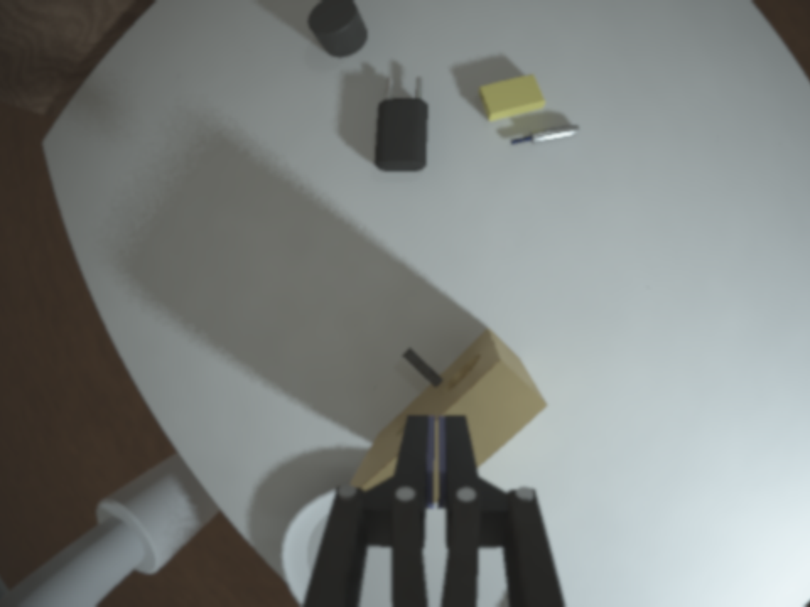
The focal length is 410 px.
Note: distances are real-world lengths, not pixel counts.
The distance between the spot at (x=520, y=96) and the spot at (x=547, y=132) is 28 mm.
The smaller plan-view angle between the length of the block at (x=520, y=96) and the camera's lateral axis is 17°.
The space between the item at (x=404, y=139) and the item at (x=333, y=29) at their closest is 37 mm.
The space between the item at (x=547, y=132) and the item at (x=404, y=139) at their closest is 51 mm.
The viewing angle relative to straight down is 10°.
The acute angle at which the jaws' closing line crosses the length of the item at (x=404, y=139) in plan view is 89°.
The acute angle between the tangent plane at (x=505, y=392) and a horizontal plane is 0°.
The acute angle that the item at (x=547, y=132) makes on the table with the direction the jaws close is 14°.
